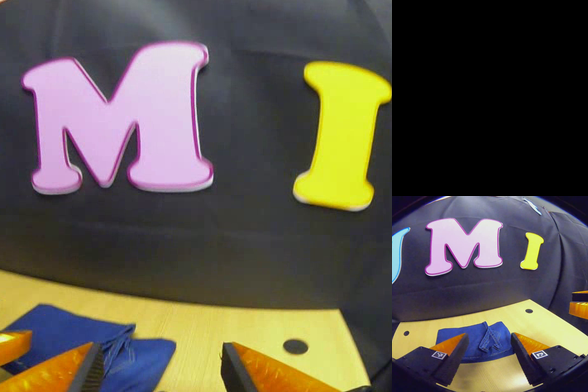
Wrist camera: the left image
I'd like to know how much farther the table located at (295,346) is than pixel (263,366) from where the camera is. Tell me briefly.
Close to 13.4 inches.
How much distance lies between pixel (289,234) and the table located at (295,346), point to point? Tell me briefly.
About 10.6 inches.
What's the z-distance of pixel (116,287) from the camera? Tell me briefly.
23.4 inches, roughly.
Distance, pixel (263,366) to pixel (260,232)? Tell me briefly.
Around 15.7 inches, point to point.
please estimate depth for pixel (260,286)
Tell me briefly.
Approximately 21.2 inches.
